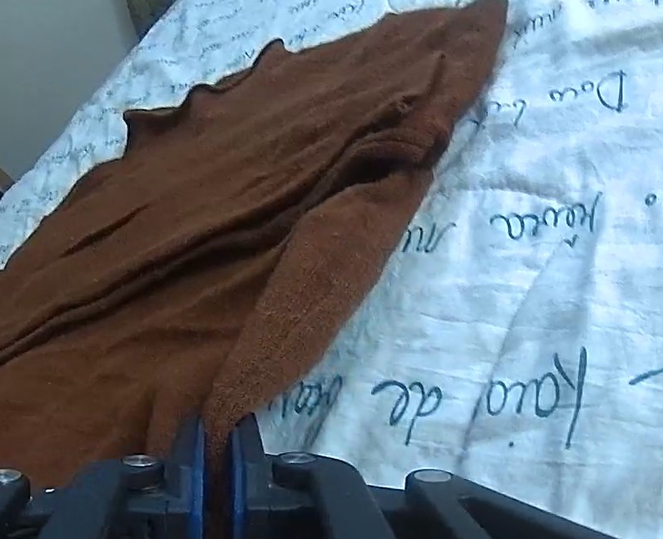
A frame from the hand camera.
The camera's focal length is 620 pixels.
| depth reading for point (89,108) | 72 cm |
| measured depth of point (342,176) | 26 cm |
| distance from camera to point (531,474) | 15 cm |
